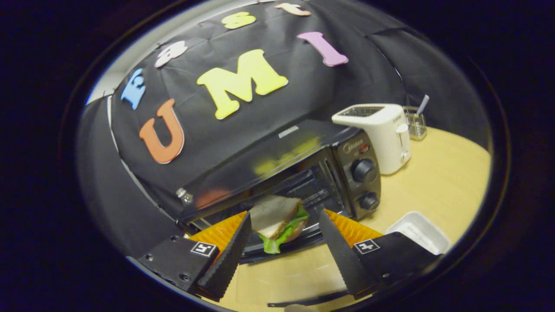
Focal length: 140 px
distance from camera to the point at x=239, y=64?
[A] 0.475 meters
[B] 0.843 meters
A
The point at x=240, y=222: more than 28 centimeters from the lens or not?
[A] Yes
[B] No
B
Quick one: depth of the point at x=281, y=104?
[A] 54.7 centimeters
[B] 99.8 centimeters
A
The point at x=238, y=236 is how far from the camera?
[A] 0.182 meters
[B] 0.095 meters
B
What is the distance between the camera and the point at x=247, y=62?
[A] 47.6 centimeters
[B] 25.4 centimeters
A
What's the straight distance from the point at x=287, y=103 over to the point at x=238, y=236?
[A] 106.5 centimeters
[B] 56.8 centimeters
B
